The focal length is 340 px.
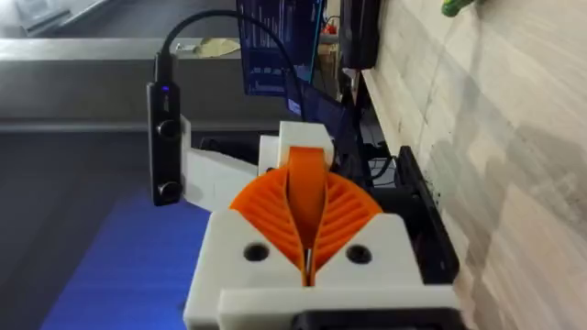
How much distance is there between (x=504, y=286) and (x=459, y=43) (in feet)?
0.734

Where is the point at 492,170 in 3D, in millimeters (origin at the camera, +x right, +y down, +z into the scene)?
(160, 8, 275)

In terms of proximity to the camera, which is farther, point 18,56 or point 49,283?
point 18,56

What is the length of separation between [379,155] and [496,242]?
2.232 feet

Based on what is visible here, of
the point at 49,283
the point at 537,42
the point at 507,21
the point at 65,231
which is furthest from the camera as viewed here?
the point at 65,231

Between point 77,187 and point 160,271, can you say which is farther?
point 77,187

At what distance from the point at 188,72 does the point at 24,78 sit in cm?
134.5

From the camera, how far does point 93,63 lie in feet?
9.267

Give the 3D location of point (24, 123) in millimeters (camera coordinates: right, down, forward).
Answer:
(-2464, -334, 3019)

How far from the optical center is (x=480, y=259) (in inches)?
11.60

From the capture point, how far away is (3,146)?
2.911 metres

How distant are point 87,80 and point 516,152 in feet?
11.062

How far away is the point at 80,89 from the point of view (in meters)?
2.928

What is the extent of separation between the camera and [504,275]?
0.260 meters

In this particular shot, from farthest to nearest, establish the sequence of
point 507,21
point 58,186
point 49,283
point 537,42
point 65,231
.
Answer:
point 58,186, point 65,231, point 49,283, point 507,21, point 537,42

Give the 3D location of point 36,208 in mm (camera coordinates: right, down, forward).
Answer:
(-1890, 351, 2422)

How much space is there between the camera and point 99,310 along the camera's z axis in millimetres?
1898

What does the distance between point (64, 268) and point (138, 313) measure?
606 millimetres

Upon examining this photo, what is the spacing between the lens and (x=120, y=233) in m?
2.299

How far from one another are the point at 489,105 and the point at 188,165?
0.278 meters

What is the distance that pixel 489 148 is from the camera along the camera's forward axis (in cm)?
28.1

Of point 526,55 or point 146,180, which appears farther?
point 146,180

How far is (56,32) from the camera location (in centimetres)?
398.4
